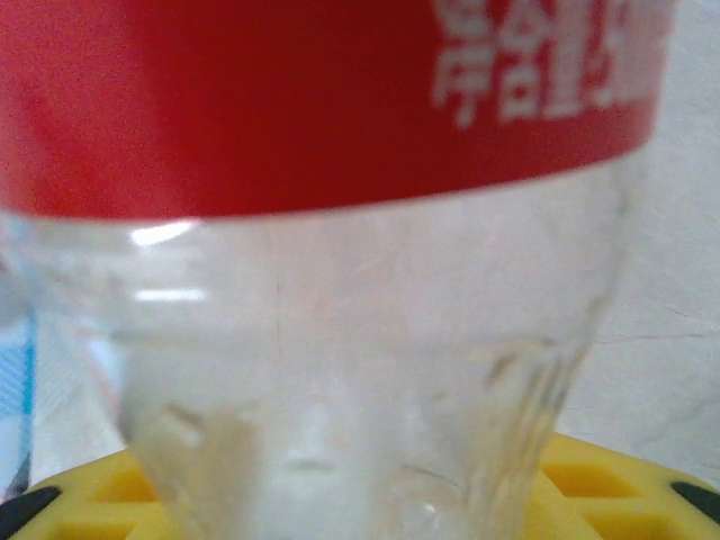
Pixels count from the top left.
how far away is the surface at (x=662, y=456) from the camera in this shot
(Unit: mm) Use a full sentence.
Looking through the camera, the surface at (x=662, y=456) is about 170 mm away.
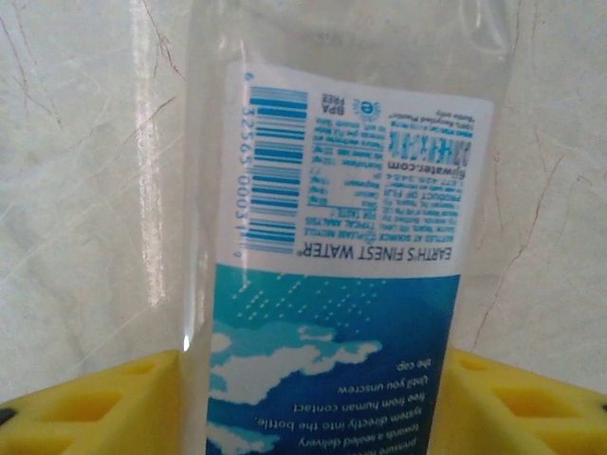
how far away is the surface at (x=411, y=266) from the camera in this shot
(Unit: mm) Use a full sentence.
Looking through the camera, the surface at (x=411, y=266) is about 70 mm away.
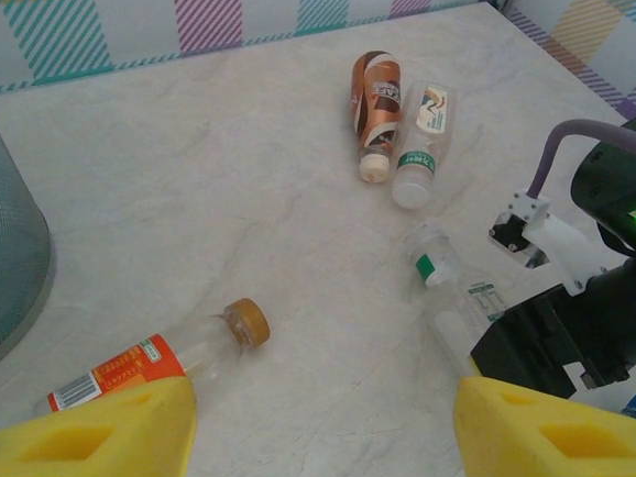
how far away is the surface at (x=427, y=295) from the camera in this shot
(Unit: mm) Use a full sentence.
Looking through the camera, the surface at (x=427, y=295) is about 414 mm away.
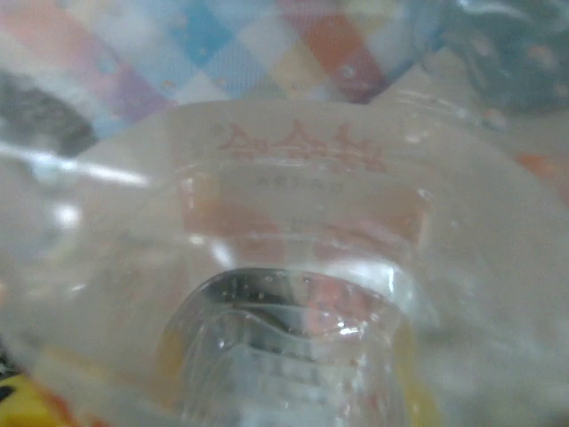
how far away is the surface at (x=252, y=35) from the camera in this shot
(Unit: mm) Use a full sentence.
Looking through the camera, the surface at (x=252, y=35) is about 604 mm away.
